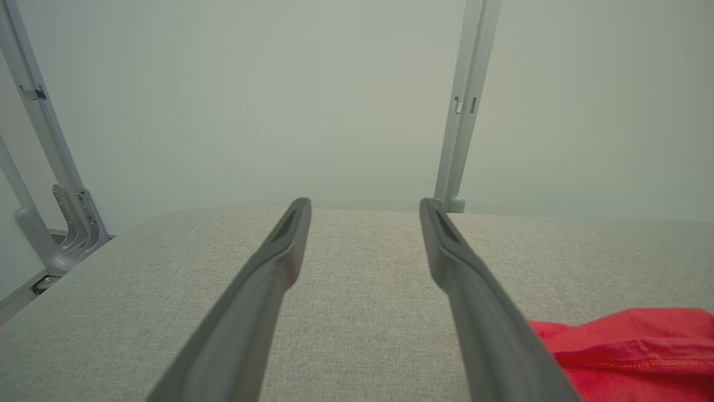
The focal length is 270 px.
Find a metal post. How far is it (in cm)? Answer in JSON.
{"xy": [444, 191], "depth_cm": 72.5}
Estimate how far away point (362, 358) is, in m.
0.205
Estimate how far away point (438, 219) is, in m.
0.093
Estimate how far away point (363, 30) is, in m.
0.557
